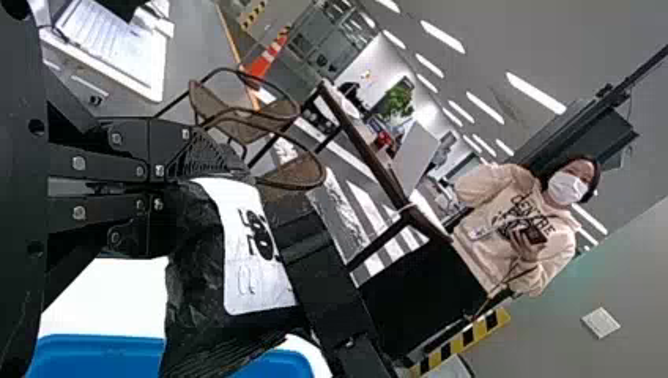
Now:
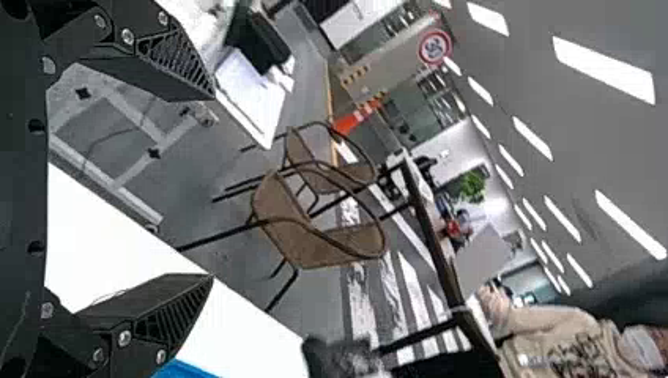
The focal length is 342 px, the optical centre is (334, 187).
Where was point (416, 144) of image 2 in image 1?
[338, 73]
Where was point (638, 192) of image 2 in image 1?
[541, 63]
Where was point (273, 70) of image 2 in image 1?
[139, 13]
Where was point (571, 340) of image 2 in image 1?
[508, 205]
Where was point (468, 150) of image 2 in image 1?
[388, 66]
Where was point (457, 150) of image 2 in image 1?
[378, 69]
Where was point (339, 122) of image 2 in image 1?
[251, 67]
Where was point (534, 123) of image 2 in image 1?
[440, 20]
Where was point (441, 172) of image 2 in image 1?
[368, 95]
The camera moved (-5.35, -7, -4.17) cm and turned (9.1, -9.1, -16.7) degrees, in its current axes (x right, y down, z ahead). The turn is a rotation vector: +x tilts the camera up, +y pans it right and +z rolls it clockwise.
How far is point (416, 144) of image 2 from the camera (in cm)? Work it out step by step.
Match in image 1: (338, 73)
Lens distortion: small
With the camera's turn undone = (338, 73) rotated by (-9.1, 9.1, 16.7) degrees = (416, 142)
Parallax in y = 142 − 144 = -2 px, too small to triangulate
Depth by eye ≈ 951.7 cm
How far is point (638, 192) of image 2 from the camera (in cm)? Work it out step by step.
Match in image 1: (541, 63)
Lens distortion: small
With the camera's turn undone = (541, 63) rotated by (-9.1, 9.1, 16.7) degrees = (638, 187)
Parallax in y = 187 − 192 = -5 px, too small to triangulate
Depth by eye ≈ 370.0 cm
